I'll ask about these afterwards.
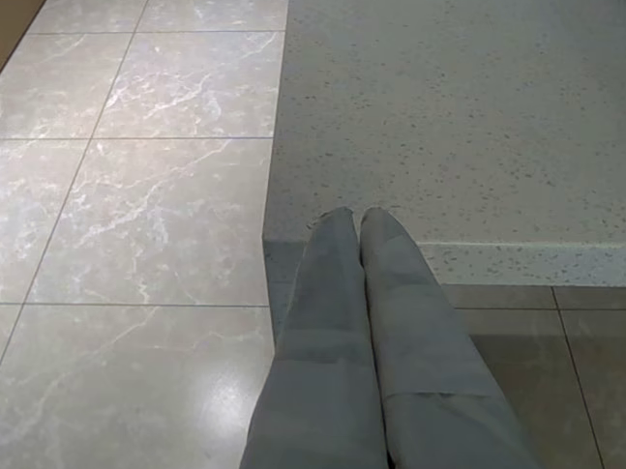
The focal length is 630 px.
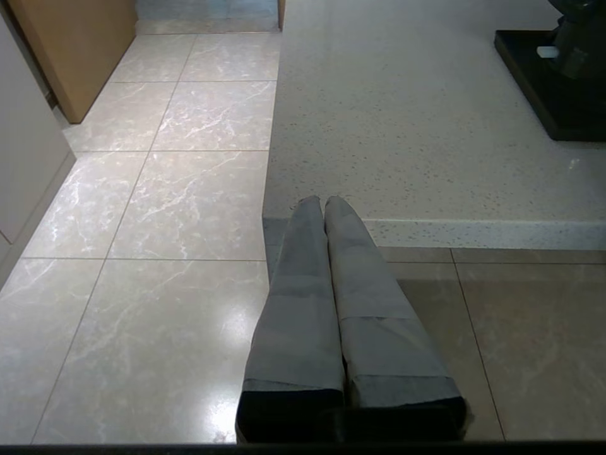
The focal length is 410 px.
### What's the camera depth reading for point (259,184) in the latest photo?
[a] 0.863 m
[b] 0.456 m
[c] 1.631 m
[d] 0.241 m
[c] 1.631 m

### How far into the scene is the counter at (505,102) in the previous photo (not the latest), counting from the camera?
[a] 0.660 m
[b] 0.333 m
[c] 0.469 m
[c] 0.469 m

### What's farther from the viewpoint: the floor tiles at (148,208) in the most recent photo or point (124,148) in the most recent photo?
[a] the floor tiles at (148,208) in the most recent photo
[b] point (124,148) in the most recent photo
[b] point (124,148) in the most recent photo

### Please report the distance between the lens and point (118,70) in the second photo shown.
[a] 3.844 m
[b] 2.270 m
[b] 2.270 m

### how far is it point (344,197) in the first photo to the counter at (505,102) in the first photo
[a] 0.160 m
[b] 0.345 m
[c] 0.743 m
[a] 0.160 m

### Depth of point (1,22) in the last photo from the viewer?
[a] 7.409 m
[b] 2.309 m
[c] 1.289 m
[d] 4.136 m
[c] 1.289 m

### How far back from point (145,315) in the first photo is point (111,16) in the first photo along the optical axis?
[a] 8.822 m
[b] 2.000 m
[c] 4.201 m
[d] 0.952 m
[d] 0.952 m

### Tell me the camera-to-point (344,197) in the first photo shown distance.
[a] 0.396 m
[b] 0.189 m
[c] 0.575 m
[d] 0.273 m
[a] 0.396 m

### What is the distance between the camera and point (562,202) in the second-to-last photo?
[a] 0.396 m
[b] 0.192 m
[a] 0.396 m

